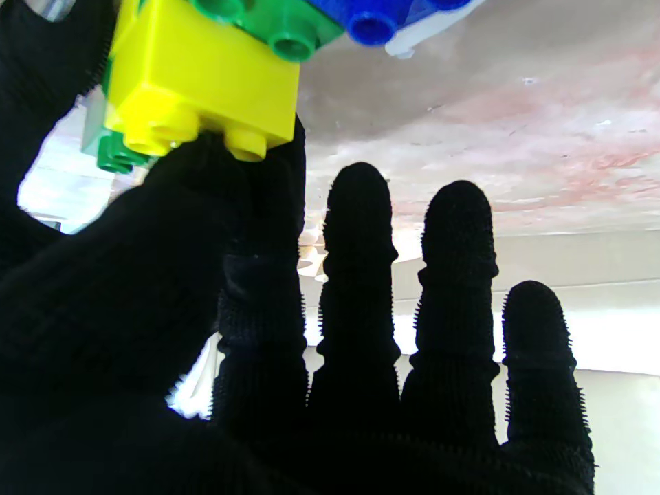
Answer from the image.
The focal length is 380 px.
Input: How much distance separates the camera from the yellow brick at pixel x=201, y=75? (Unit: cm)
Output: It's 7.8 cm away.
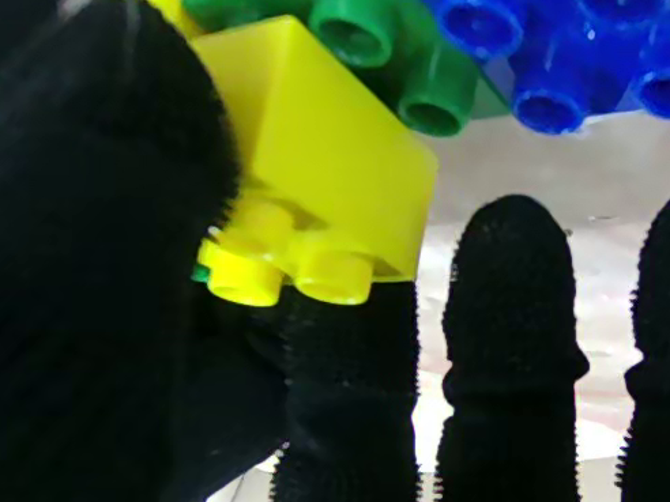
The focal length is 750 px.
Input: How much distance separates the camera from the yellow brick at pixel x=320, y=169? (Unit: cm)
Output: It's 9.2 cm away.
